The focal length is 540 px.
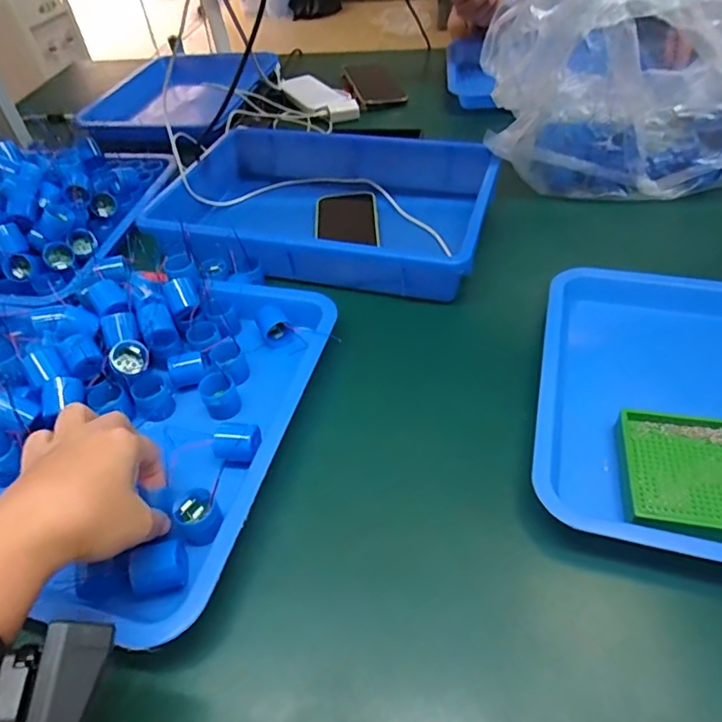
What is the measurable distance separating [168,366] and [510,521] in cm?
31.6

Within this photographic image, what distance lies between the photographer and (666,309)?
0.52m

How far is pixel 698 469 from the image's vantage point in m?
0.39

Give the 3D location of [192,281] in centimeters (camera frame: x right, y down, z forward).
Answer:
(-16.5, -7.8, 53.2)

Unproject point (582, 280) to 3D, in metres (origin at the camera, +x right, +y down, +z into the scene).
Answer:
(0.215, -0.078, 0.529)

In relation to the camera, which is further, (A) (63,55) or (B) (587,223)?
(A) (63,55)

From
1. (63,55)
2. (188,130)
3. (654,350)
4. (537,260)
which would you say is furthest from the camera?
(63,55)

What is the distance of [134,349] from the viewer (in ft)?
1.53

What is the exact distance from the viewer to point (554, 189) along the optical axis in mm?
696

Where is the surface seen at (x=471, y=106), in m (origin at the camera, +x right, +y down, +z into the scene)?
(0.184, -0.423, 0.905)

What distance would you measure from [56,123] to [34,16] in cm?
124.7

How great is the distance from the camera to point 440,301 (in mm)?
559

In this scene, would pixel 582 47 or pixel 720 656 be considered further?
pixel 582 47

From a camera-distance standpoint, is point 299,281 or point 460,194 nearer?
point 299,281

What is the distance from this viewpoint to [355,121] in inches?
35.58

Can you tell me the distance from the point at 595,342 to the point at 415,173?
1.060 feet

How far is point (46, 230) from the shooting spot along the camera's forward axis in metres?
0.60

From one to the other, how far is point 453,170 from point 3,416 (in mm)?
540

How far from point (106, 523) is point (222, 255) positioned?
0.36 meters

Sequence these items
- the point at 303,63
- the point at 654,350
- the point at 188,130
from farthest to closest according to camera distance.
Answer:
the point at 303,63
the point at 188,130
the point at 654,350

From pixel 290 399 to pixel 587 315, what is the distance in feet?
0.99

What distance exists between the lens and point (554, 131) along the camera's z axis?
2.303ft

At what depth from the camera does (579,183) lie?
689 mm
